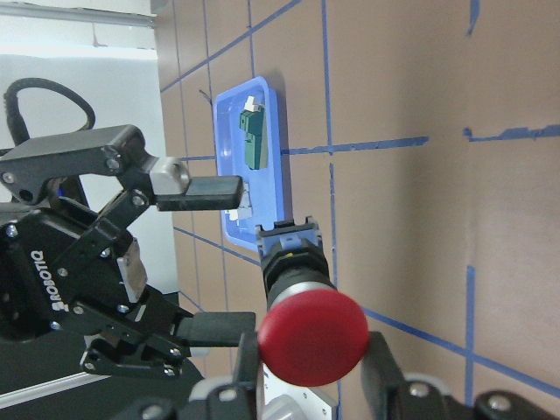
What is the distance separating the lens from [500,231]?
0.404 meters

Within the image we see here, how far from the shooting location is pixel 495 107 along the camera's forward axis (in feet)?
1.289

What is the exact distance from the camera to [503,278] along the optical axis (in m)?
0.408

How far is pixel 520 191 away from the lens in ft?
1.256

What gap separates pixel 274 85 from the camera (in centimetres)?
74.2

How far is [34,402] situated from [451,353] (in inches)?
52.50

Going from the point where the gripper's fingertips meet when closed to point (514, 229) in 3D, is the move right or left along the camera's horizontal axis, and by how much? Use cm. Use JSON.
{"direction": "right", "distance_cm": 21.3}

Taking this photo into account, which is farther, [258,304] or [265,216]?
[258,304]

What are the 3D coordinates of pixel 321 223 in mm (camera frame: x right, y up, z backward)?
(65, -22, -667)

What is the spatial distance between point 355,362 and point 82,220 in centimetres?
15.3

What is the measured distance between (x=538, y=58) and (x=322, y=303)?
34.2 centimetres

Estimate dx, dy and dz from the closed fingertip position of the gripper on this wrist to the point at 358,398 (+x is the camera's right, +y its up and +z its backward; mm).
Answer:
(109, -239, -479)

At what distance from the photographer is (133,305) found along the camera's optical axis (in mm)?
221

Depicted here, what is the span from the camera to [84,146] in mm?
178

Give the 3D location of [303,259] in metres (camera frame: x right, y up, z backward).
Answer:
(0.010, -0.024, -0.197)

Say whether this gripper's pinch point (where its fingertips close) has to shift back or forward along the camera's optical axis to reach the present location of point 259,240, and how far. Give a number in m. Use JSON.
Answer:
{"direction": "forward", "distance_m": 0.064}

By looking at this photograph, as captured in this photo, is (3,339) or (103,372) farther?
(103,372)

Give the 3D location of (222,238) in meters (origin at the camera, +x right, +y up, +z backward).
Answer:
(-0.154, -0.074, -1.061)

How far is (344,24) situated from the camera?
0.563 m

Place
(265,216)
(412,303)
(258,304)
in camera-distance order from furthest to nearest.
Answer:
1. (258,304)
2. (265,216)
3. (412,303)

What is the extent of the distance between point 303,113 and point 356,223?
8.29 inches

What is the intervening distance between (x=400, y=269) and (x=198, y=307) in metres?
0.926

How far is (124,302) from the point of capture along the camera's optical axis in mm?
214

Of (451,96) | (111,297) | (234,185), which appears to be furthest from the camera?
(451,96)

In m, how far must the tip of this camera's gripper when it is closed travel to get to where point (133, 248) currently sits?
0.109

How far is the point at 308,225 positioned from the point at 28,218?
141mm

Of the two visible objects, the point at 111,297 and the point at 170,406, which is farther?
the point at 111,297
